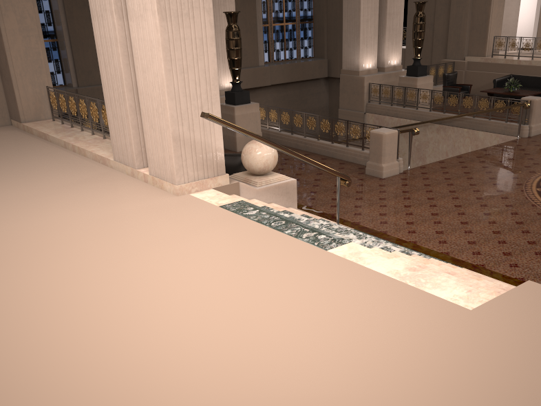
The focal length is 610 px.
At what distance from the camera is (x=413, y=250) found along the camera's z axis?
7573mm

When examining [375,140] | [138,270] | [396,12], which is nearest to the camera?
[138,270]

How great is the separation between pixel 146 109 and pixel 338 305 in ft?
13.3

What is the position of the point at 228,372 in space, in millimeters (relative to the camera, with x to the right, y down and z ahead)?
(-262, 1055, 3691)

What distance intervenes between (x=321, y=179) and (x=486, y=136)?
547 cm

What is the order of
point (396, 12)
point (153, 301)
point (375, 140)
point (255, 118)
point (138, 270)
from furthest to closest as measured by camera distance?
point (396, 12), point (255, 118), point (375, 140), point (138, 270), point (153, 301)

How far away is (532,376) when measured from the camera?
3501mm

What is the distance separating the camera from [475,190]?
1032cm

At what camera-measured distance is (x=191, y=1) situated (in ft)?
22.9

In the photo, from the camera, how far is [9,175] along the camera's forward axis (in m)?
8.57

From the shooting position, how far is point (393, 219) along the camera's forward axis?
9.12 meters

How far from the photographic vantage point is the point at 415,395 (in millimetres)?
3377

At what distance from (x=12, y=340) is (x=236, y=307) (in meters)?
1.59

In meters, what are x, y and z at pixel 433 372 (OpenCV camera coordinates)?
(1.00, 1.03, 3.59)

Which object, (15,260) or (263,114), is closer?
(15,260)

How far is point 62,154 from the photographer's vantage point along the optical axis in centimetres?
969

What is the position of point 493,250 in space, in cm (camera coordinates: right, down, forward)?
(290, 62, 783)

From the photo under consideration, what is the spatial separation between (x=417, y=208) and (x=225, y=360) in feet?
21.0

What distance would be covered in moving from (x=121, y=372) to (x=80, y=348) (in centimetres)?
47

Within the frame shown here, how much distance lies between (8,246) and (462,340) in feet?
14.4

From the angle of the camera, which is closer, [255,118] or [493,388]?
[493,388]

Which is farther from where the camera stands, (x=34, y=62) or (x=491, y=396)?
(x=34, y=62)

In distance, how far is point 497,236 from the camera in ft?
27.3
